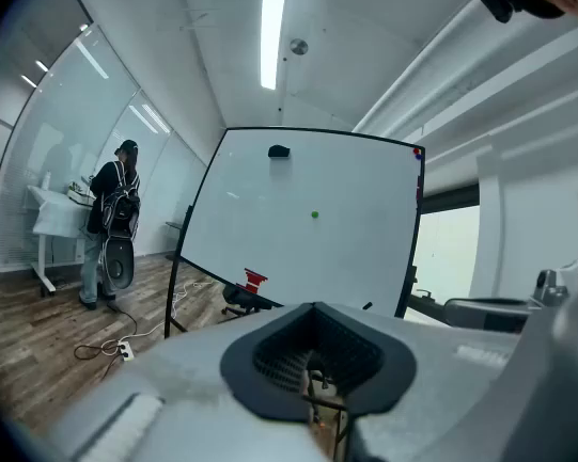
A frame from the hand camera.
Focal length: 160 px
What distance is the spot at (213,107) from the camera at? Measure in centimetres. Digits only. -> 289.5
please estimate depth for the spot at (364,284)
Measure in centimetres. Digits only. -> 58.5
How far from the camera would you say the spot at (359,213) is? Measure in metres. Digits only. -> 0.628
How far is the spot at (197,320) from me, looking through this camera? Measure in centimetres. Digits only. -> 156.1
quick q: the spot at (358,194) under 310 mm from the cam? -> no
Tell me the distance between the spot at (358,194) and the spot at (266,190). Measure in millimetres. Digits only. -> 436
